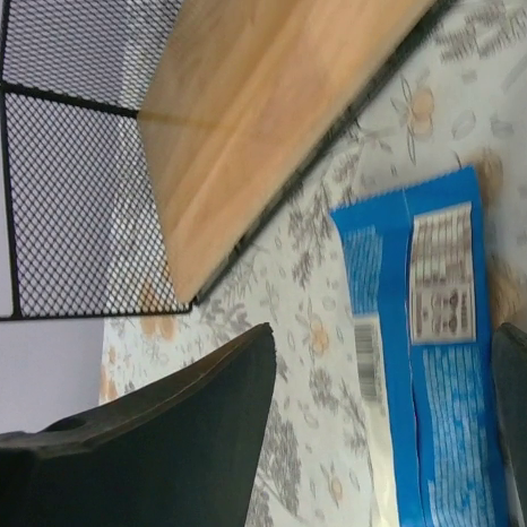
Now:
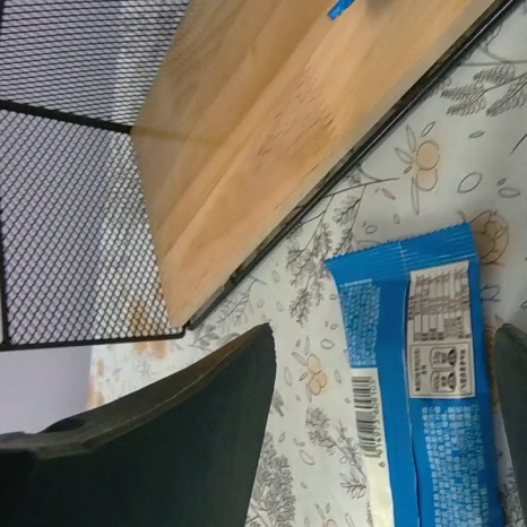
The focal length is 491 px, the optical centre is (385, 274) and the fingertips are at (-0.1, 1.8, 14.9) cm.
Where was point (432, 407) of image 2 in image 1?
[433, 352]
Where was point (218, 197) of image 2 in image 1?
[221, 167]
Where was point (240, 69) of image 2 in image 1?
[240, 39]
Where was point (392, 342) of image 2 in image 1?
[395, 292]
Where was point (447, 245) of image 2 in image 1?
[449, 190]
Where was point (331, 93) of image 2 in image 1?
[328, 49]
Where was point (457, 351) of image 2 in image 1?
[459, 296]
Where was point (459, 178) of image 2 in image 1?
[454, 123]
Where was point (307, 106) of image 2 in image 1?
[304, 66]
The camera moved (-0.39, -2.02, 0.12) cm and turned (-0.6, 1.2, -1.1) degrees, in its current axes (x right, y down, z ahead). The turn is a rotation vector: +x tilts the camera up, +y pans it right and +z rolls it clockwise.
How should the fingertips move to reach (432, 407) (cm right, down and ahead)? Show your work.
Same point in image 1: (433, 352)
Lens distortion: small
With the camera's turn undone = (433, 352) rotated by (0.6, -1.2, 1.1) degrees = (421, 347)
Parallax in y = 347 - 407 = -60 px
Pixels from centre = 347 - 274 = 73 px
Depth = (focal length * move down - pixels from centre * move ahead) / parallax = (491 * (-2.02) - 73 * 0.12) / (-60) = (-991.82 - 8.76) / (-60) = -1000.58 / (-60) = 16.7 cm
Right of the camera = (x - centre x) * depth / focal length = (432 - 385) * 16.7 / 491 = 1.6 cm
Down from the camera = (y - centre y) * depth / focal length = (407 - 274) * 16.7 / 491 = 4.5 cm
Offset = (right, down, depth) - fingertips = (1.6, 4.5, 16.7) - (-0.1, 1.8, 14.9) = (1.7, 2.7, 1.8) cm
Between the fingers? no
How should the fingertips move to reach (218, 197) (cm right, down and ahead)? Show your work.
Same point in image 1: (221, 167)
Lens distortion: small
With the camera's turn undone = (221, 167) rotated by (0.6, -1.2, 1.1) degrees = (211, 158)
Parallax in y = 158 - 197 = -39 px
Pixels from centre = 158 - 274 = -116 px
Depth = (focal length * move down - pixels from centre * move ahead) / parallax = (491 * (-2.02) - (-116) * 0.12) / (-39) = (-991.82 - (-13.92)) / (-39) = -977.9 / (-39) = 25.1 cm
Right of the camera = (x - centre x) * depth / focal length = (218 - 385) * 25.1 / 491 = -8.5 cm
Down from the camera = (y - centre y) * depth / focal length = (197 - 274) * 25.1 / 491 = -3.9 cm
Offset = (right, down, depth) - fingertips = (-8.5, -3.9, 25.1) - (-0.1, 1.8, 14.9) = (-8.4, -5.7, 10.2) cm
Between the fingers? no
